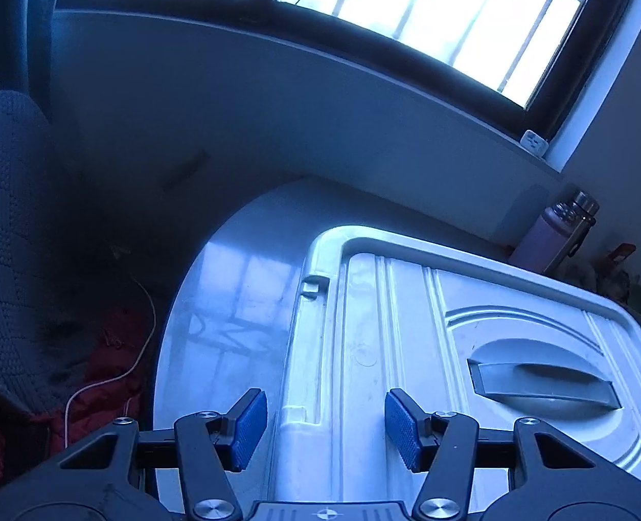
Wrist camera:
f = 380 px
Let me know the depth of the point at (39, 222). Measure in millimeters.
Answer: 543 mm.
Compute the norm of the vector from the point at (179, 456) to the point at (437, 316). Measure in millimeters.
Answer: 171 mm.
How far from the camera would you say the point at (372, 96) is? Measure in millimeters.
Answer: 691 mm.
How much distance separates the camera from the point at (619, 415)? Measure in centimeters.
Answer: 18.0 cm.
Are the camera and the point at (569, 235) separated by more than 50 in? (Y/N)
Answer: N.
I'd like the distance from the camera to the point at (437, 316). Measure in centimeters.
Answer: 21.3 cm.
